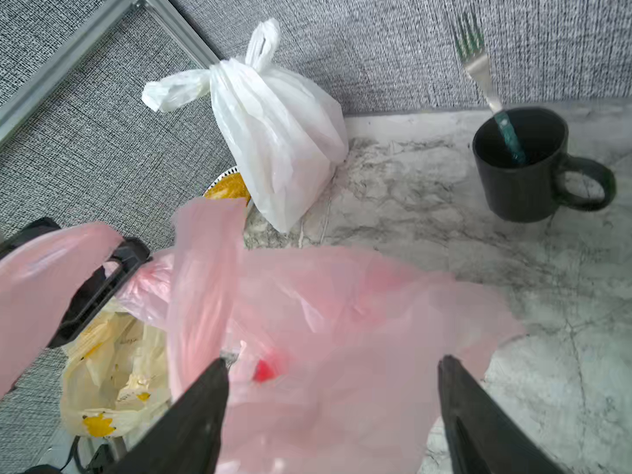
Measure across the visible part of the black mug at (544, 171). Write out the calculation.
Actual span ≈ 11.5 cm
Opposite edges: (533, 107), (552, 214)
Span in the image = √((552 − 533)² + (214 − 107)²) = 109 px
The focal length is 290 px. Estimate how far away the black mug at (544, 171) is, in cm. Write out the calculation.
Distance = focal length × actual span ÷ span in the image = 290 × 11.5 ÷ 109 = 30.6 cm
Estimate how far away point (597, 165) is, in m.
0.266
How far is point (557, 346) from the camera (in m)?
0.279
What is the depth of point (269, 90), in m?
0.457
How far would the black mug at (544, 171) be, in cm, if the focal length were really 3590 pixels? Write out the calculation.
Distance = focal length × actual span ÷ span in the image = 3590 × 11.5 ÷ 109 = 378.8 cm
